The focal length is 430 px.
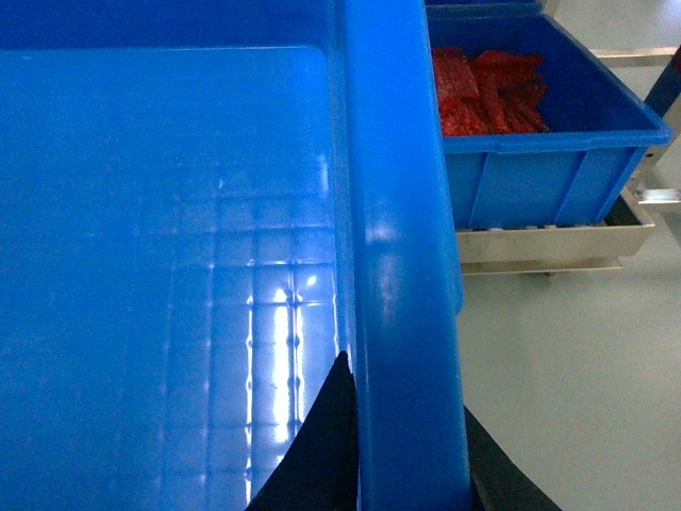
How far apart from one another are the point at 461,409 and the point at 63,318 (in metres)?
0.23

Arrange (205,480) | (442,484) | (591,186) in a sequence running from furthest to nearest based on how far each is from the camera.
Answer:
1. (591,186)
2. (205,480)
3. (442,484)

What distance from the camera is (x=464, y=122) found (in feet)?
2.49

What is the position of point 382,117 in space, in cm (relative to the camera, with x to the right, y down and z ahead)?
(0.6, -2.7, 7.8)

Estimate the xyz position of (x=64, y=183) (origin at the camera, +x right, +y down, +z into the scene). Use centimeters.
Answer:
(-16.5, -4.7, 24.6)

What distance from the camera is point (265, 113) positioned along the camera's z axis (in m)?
0.26

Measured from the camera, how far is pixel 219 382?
0.21 meters

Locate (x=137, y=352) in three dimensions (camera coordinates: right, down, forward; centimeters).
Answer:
(-10.8, 4.6, 21.7)

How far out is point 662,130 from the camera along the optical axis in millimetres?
578

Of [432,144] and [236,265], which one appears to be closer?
[432,144]

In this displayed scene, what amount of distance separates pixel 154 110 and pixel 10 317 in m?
0.14

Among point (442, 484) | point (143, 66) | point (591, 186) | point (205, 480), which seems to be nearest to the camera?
point (442, 484)

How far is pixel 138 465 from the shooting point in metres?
0.20

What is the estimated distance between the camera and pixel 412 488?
63 mm

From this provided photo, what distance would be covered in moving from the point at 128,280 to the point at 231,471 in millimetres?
113

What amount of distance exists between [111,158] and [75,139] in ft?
0.09

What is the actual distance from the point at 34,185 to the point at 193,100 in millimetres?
104

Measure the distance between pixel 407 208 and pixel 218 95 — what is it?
229mm

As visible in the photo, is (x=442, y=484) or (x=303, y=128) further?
(x=303, y=128)

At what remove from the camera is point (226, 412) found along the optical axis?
208 mm

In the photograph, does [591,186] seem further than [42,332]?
Yes

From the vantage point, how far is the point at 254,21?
0.847 feet

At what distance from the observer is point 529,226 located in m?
0.69
